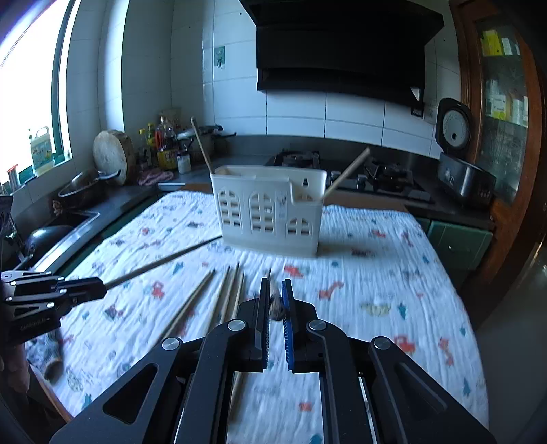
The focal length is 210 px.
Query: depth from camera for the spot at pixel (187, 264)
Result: 14.2 inches.
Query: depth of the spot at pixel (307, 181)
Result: 14.4 inches.
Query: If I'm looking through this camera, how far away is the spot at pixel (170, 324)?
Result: 10.0 inches.
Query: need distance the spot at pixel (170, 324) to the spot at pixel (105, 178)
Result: 32.6 inches.
